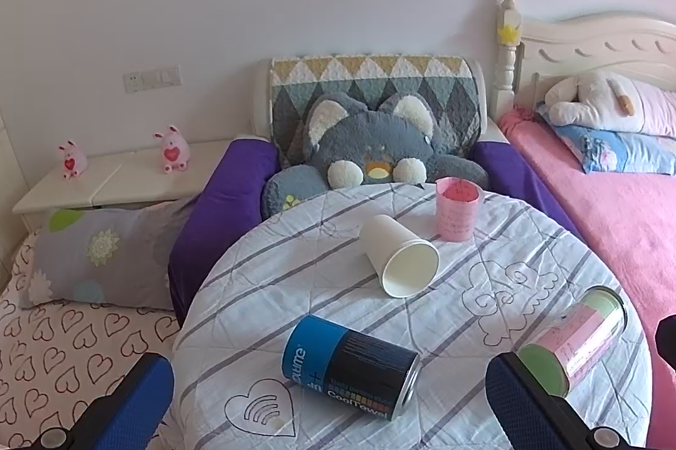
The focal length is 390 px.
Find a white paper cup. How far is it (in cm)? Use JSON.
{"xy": [400, 255], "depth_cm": 42.9}
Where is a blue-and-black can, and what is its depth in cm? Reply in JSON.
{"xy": [352, 376], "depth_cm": 30.9}
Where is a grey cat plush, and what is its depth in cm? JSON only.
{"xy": [374, 144], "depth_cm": 106.0}
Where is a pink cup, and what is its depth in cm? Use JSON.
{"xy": [456, 208], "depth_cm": 48.8}
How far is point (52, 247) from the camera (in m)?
1.064
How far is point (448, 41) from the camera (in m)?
1.191
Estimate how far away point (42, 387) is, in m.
0.812
